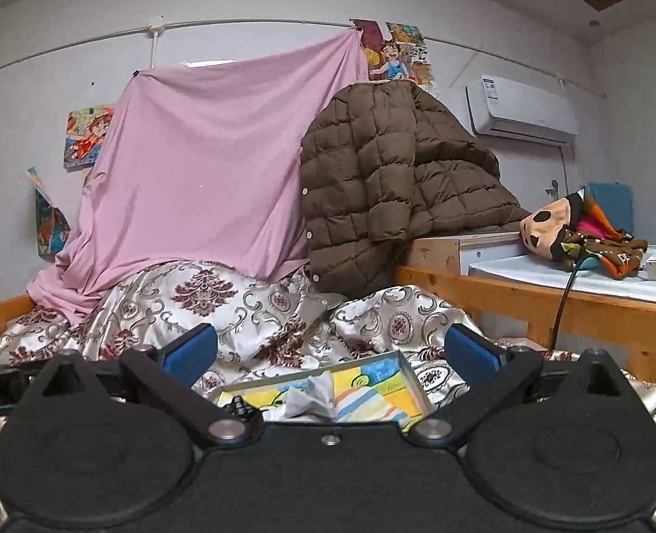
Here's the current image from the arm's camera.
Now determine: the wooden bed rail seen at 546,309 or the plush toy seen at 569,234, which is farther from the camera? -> the plush toy
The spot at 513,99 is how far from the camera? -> 147.3 cm
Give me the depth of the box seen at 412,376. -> 52.4 cm
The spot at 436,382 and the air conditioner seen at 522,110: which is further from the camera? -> the air conditioner seen at 522,110
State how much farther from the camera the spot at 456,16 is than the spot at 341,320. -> 67.5 cm
